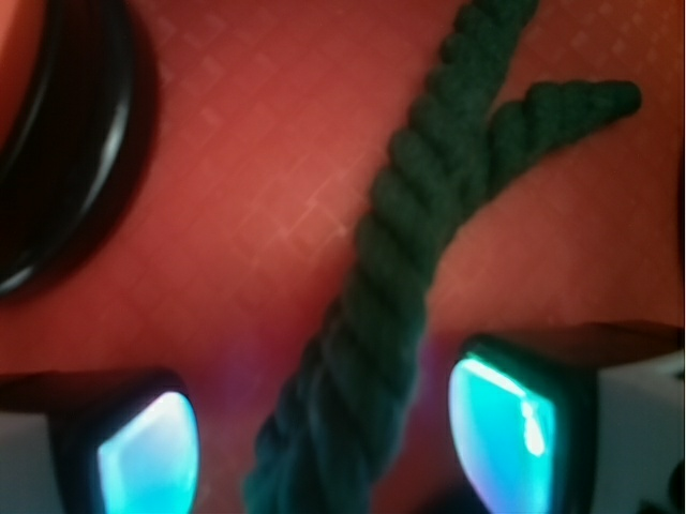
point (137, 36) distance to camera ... 72 millimetres
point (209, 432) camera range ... 69 millimetres
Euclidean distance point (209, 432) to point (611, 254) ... 89 millimetres
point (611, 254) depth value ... 68 millimetres
